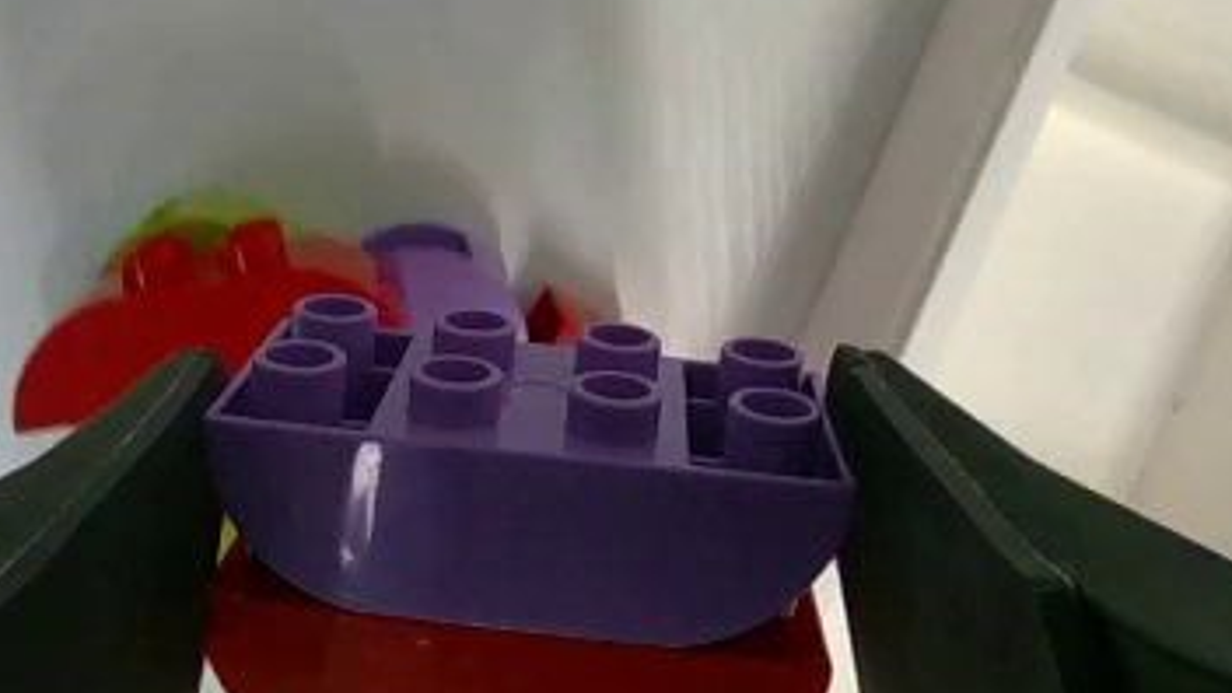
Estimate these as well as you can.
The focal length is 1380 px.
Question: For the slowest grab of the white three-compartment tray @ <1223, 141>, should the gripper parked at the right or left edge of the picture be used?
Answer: left

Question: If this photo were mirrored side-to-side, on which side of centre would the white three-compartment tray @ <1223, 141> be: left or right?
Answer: left

